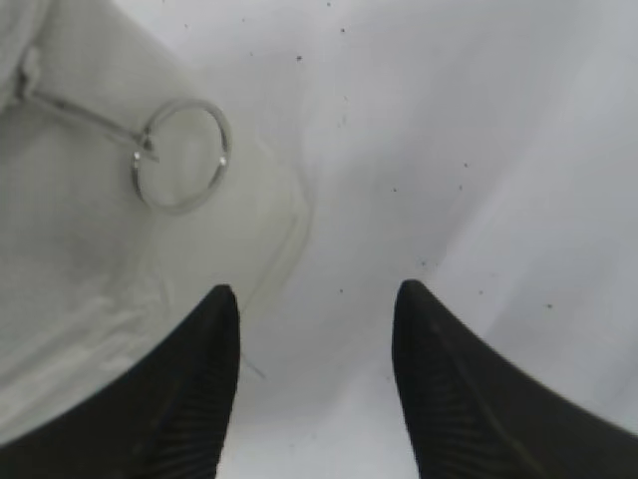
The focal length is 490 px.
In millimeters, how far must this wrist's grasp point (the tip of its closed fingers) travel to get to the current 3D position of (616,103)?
114

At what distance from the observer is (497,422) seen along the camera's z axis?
6.6 cm

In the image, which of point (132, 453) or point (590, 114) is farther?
point (590, 114)

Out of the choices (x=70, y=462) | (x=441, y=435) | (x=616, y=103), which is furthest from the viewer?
(x=616, y=103)

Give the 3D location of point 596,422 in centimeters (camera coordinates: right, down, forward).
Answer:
(3.6, 2.6, 6.4)

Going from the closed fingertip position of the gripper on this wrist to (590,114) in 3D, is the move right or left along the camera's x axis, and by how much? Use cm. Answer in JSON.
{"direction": "right", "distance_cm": 8.5}

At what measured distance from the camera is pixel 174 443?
0.239 ft

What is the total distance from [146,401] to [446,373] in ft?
0.16

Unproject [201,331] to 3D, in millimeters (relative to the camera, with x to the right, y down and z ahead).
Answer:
(-23, 21, 94)

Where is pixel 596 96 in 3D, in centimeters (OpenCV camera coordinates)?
(8.6, -3.9, 15.4)

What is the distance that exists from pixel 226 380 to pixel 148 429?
0.04 metres

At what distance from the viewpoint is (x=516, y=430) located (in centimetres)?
6.4

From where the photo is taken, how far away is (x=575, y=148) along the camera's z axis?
152 mm

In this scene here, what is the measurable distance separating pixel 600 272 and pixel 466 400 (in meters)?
0.09

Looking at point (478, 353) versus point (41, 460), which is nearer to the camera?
point (41, 460)

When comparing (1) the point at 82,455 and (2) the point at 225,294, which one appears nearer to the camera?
(1) the point at 82,455

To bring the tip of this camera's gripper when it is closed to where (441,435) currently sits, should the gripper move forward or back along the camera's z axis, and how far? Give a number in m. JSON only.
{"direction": "back", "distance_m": 0.036}

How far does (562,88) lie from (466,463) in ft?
0.42

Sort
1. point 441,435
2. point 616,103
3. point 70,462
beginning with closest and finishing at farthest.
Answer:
point 70,462 → point 441,435 → point 616,103

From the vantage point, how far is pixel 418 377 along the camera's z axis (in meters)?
0.10

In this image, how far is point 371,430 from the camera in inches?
6.06

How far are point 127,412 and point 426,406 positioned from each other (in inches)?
2.15

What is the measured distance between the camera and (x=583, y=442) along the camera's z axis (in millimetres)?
60

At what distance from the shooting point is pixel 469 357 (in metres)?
0.08

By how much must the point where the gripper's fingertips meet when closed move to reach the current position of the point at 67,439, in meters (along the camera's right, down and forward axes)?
(-0.031, 0.002, -0.058)

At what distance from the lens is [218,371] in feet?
0.33
